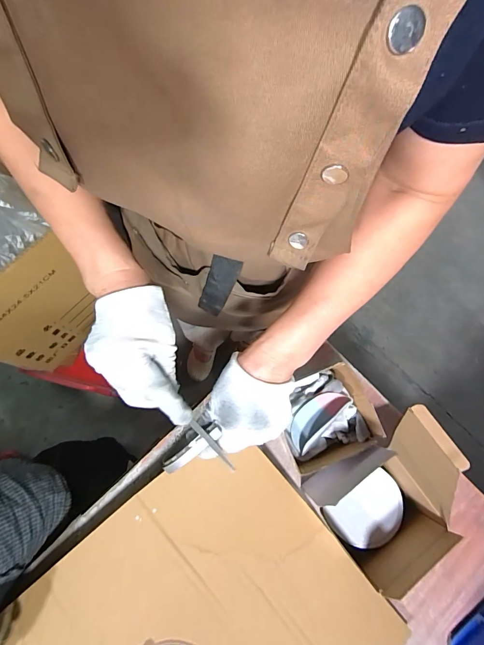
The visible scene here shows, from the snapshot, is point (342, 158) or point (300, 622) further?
point (300, 622)

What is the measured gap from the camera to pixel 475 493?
0.606m

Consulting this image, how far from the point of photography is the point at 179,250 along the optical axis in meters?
0.396

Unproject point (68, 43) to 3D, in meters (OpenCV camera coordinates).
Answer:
(-0.080, -0.128, 0.158)

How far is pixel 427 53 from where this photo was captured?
0.450ft

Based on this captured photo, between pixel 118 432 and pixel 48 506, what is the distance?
71.0 centimetres

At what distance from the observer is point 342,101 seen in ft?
0.508

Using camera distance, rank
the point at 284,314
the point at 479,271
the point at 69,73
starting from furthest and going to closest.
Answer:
the point at 479,271
the point at 284,314
the point at 69,73

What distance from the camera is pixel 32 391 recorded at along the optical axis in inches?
55.91

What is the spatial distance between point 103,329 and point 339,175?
230mm

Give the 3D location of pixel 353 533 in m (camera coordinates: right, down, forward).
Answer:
(0.175, 0.330, 0.540)

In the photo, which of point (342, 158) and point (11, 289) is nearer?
point (342, 158)

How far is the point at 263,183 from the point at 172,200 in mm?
62

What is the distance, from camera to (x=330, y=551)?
0.560 m

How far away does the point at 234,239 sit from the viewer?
10.16 inches

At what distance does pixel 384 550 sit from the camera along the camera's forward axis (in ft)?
1.628

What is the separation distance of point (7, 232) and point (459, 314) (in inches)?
61.66

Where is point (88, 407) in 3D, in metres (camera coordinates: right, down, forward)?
(-0.607, 0.336, 1.360)

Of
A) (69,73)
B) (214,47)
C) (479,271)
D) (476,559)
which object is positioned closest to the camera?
(214,47)

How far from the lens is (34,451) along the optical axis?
1.322 metres

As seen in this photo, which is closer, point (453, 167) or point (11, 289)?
point (453, 167)

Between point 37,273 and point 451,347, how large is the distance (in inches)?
59.11

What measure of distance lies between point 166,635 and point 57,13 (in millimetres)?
721
